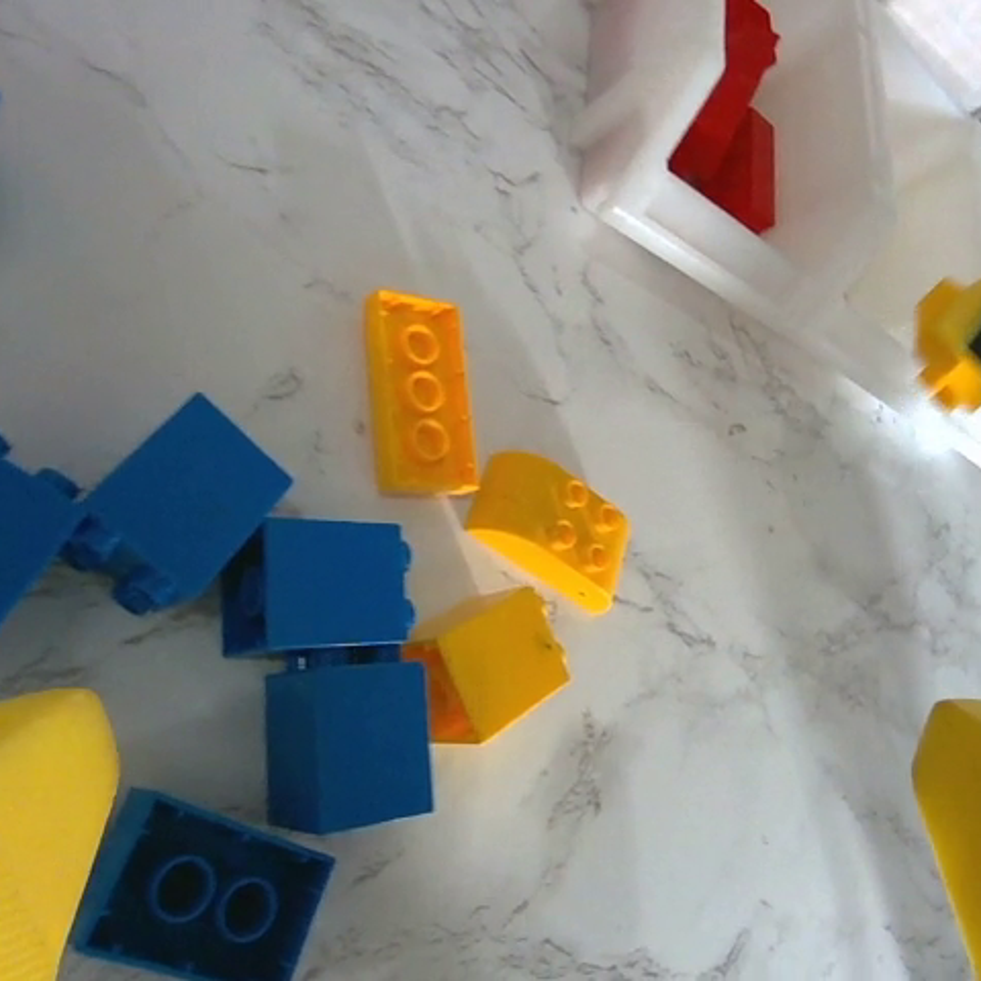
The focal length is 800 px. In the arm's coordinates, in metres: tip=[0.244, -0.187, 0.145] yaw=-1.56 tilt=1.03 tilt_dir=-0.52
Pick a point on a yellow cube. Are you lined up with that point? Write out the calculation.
Yellow cube: pixel (491, 665)
Spot straight below the gripper: (160, 739)
Offset right in the picture ≈ 0.076 m
Offset up in the picture ≈ 0.021 m
Picture right, in the arm's axes = (cos(yaw), sin(yaw)) = (cos(-1.56), sin(-1.56)) = (0.011, -1.000)
Picture up, in the arm's axes = (-sin(yaw), cos(yaw)) = (1.000, 0.011)
Move = offset right × picture right + offset up × picture up = 0.076 × (0.011, -1.000) + 0.021 × (1.000, 0.011) = (0.022, -0.076) m
Target = tip + move = (0.244, -0.187) + (0.022, -0.076) = (0.266, -0.263) m
Length of the move = √(0.022² + (-0.076)²) = 0.079 m
Lined up (within 0.02 m)? 0.079 ≥ 0.02, so no
